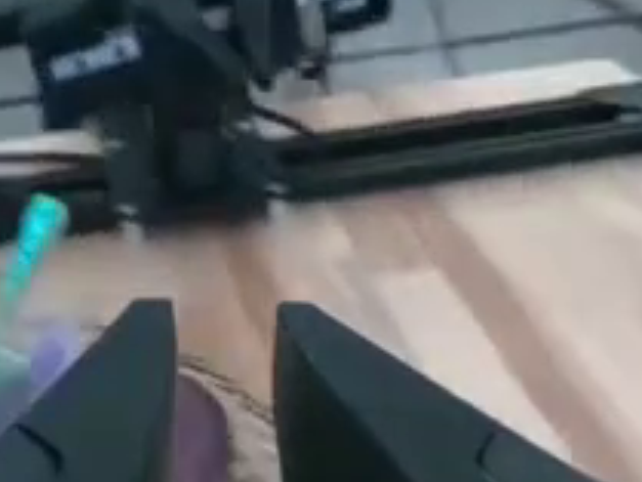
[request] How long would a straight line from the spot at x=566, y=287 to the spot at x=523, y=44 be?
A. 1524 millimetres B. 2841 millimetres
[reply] B
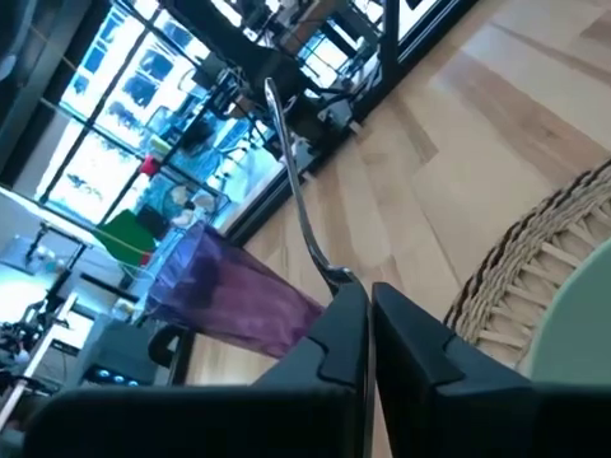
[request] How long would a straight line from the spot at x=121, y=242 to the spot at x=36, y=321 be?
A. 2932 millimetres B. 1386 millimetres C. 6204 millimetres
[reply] B
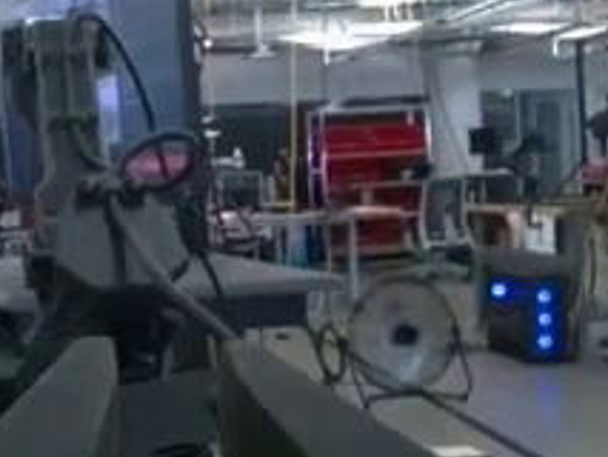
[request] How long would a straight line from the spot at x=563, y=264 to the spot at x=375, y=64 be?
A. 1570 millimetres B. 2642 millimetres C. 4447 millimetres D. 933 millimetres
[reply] A
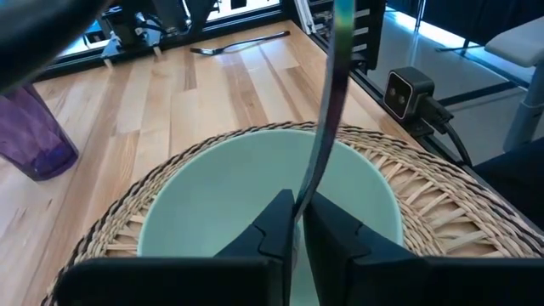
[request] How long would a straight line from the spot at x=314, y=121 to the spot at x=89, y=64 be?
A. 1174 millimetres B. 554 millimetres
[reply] B
